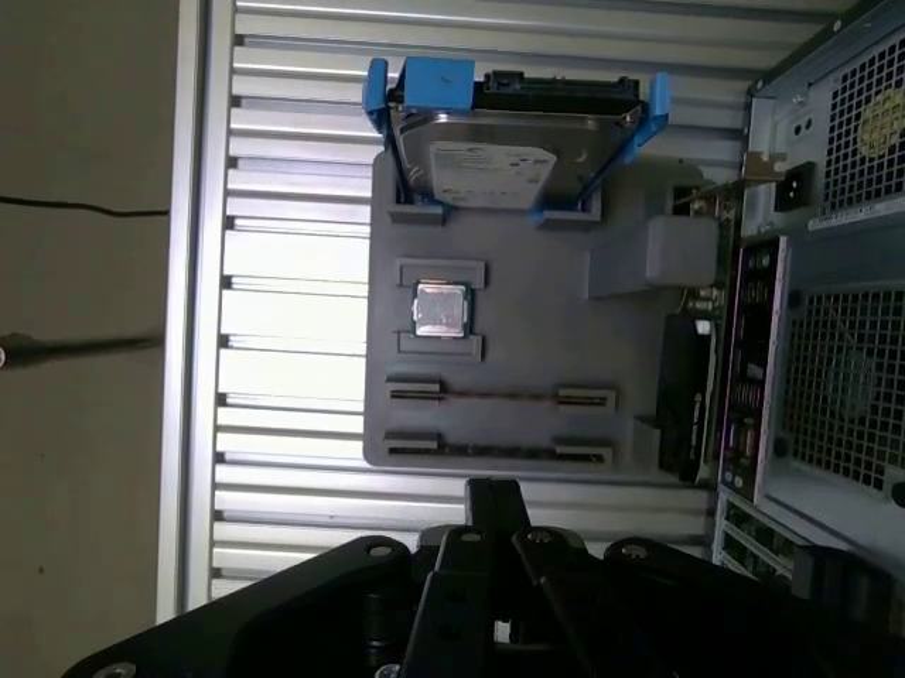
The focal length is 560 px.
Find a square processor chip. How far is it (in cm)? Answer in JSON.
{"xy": [441, 302], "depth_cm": 35.2}
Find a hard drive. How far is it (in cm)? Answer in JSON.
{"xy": [506, 140], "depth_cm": 23.8}
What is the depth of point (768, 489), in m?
0.314
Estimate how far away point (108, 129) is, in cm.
113.8
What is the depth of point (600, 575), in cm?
9.7
